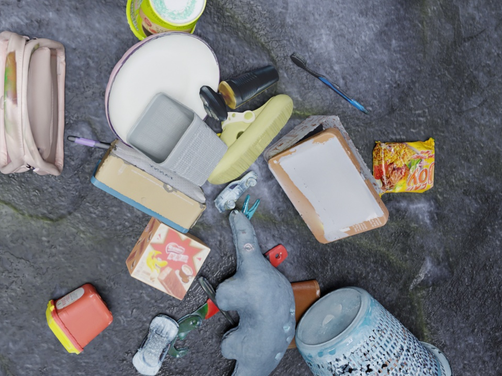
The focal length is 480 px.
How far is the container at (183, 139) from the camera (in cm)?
71.0
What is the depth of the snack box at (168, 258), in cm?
77.1
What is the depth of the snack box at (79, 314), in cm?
73.5
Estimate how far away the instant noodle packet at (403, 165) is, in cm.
91.3
